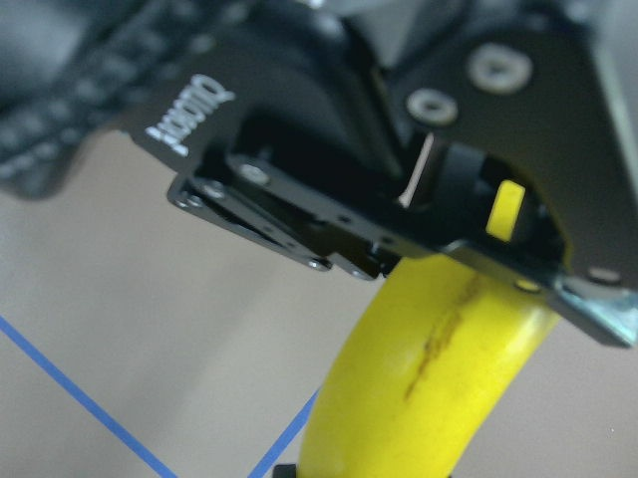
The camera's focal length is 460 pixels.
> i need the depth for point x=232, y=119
3.6in
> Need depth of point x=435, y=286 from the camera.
4.4in
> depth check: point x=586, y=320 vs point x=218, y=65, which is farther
point x=586, y=320
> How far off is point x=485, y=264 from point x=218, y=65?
2.5in
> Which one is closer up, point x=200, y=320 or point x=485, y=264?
point x=485, y=264
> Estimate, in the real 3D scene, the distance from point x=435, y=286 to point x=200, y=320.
13.2in
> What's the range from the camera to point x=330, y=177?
3.5in
